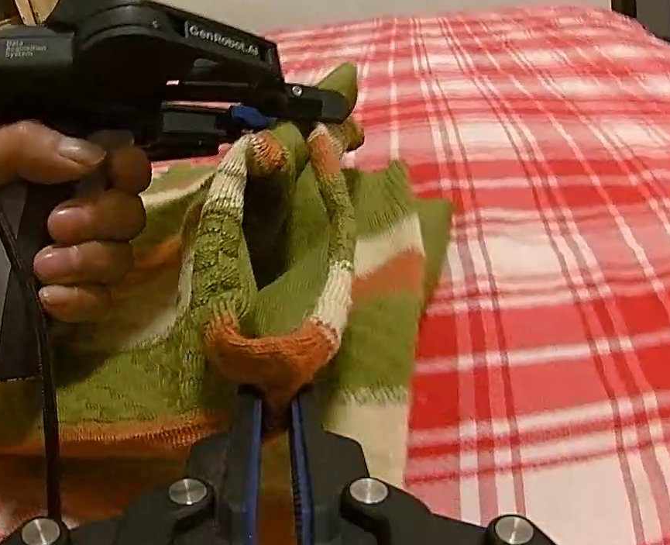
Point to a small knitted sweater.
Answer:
(365, 281)

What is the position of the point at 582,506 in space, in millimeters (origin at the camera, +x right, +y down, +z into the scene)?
(86, 77, 131)

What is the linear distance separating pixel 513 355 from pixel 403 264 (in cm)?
6.4

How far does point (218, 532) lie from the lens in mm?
66

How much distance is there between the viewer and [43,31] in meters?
0.115

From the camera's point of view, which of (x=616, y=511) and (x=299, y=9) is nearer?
(x=616, y=511)

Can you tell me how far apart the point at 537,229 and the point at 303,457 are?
0.224 meters

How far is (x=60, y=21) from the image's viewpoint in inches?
4.54

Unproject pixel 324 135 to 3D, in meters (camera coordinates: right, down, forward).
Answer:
(-0.004, -0.060, 0.204)

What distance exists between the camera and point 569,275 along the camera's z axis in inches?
8.94

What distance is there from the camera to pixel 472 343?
202mm

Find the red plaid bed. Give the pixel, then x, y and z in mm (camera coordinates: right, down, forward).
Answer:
(613, 220), at (174, -31, 258)

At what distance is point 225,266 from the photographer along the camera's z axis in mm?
131

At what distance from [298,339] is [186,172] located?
0.940ft

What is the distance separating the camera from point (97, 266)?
5.70 inches

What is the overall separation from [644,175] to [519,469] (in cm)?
25.9

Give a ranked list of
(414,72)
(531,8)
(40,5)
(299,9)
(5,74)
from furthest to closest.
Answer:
1. (299,9)
2. (40,5)
3. (531,8)
4. (414,72)
5. (5,74)

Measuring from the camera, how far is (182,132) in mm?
205
